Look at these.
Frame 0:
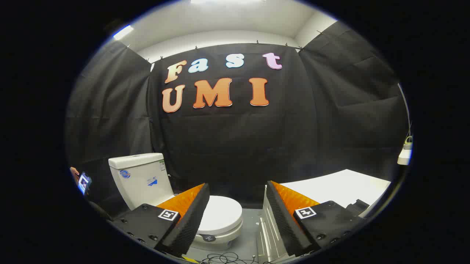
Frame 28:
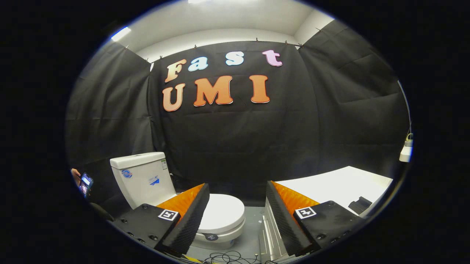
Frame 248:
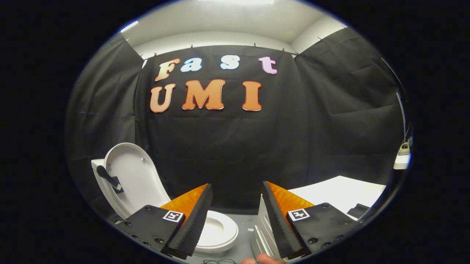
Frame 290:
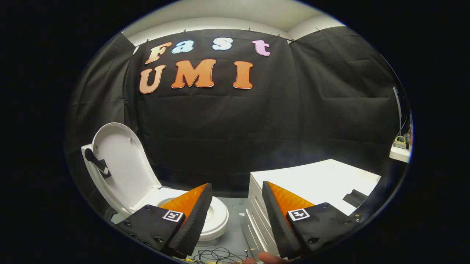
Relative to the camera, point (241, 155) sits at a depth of 43 inches.
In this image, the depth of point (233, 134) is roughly 42 inches.
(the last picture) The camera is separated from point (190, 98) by 39 inches.
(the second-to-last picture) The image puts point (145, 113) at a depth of 44 inches.
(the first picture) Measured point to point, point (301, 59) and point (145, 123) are 85 inches apart.
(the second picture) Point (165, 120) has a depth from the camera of 51 inches.
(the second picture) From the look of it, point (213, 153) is 46 inches from the camera.
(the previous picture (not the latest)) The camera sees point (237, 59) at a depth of 43 inches.
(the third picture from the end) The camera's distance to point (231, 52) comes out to 43 inches.
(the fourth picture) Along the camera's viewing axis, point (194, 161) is 43 inches out.
